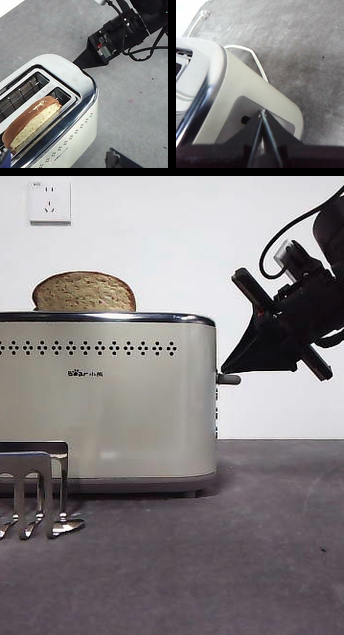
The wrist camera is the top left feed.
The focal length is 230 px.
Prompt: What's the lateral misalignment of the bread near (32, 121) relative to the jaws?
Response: The horizontal offset in the image from the tool tip to the bread near (32, 121) is 37 mm to the left.

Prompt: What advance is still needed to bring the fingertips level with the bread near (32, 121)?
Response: Projected onto the approach axis, the distance from the fingertips to the bread near (32, 121) comes to 180 mm.

